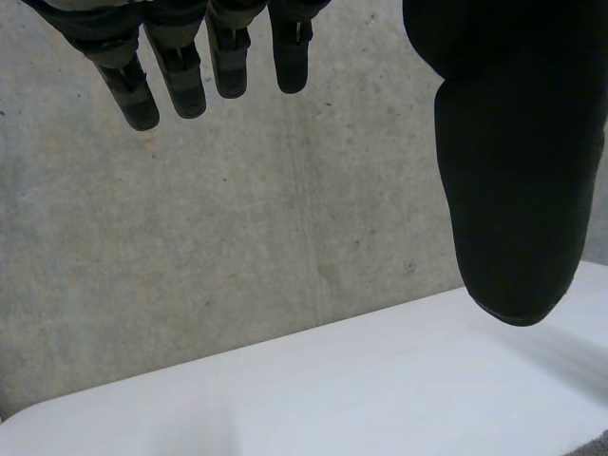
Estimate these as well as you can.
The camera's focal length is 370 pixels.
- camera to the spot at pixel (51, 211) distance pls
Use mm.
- About 593 mm
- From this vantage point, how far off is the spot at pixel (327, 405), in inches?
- About 20.5 in
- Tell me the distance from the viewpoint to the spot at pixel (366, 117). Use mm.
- About 717 mm
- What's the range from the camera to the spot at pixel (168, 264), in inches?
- About 25.8 in
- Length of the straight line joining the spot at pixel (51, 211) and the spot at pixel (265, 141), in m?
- About 0.368 m
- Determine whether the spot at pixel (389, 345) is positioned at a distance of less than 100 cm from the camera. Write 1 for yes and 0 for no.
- 1
